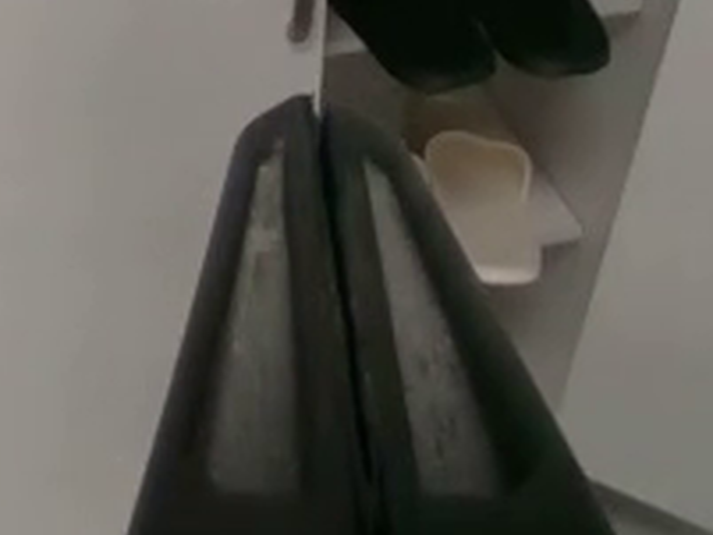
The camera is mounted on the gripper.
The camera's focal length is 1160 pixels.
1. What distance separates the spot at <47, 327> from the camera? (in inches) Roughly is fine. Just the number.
26
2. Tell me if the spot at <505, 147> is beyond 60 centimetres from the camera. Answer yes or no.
yes
